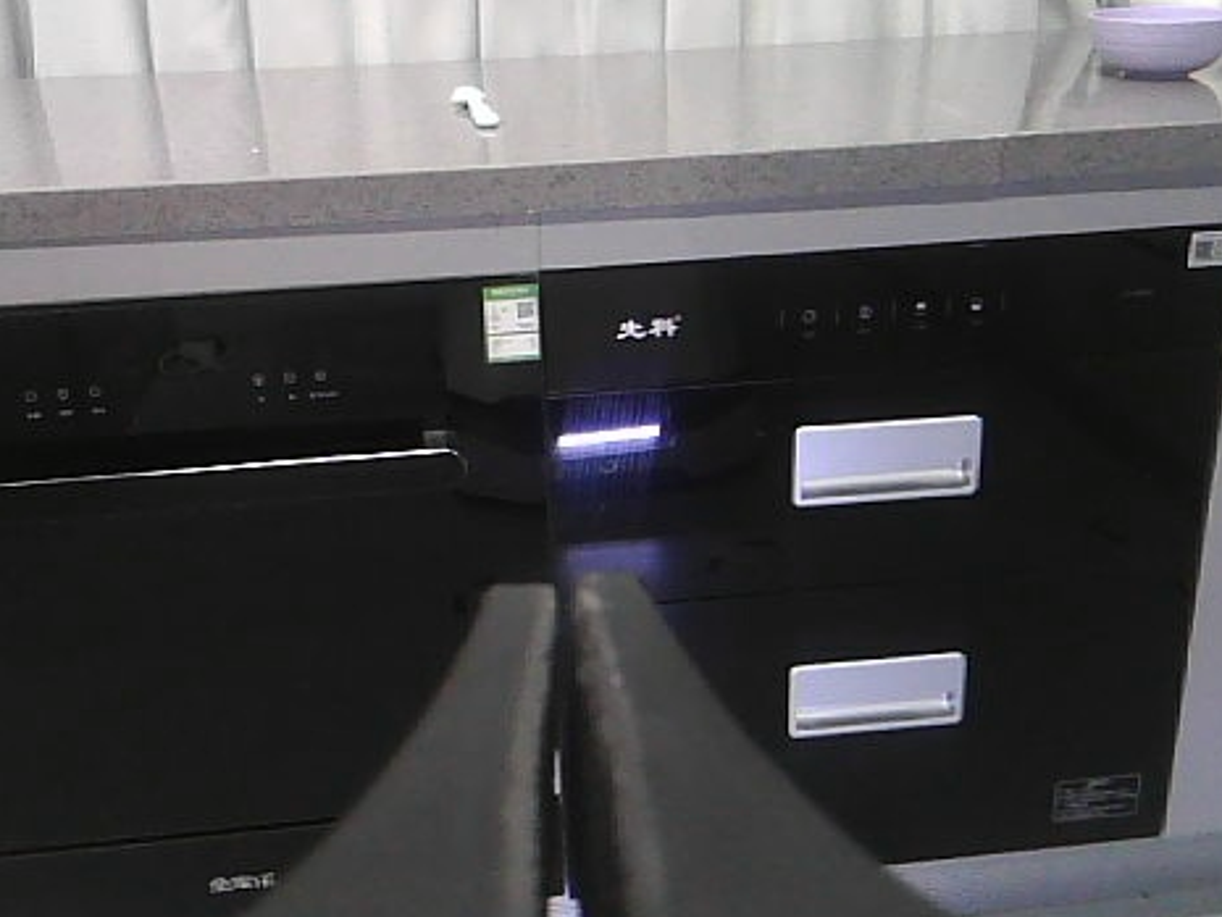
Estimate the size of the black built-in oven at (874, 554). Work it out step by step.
Actual span ≈ 57.4 cm
Opposite edges: (562, 576), (1200, 533)
Span in pixels = √((1200 − 562)² + (576 − 533)²) = 639 px
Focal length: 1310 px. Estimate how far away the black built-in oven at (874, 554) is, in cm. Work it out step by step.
Distance from the camera = focal length × actual span / span in pixels = 1310 × 57.4 / 639 = 117.7 cm
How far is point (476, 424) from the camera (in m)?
1.085
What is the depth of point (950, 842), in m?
1.296
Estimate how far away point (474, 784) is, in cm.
8.4
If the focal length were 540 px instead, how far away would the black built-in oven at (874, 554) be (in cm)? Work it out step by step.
Distance from the camera = focal length × actual span / span in pixels = 540 × 57.4 / 639 = 48.5 cm
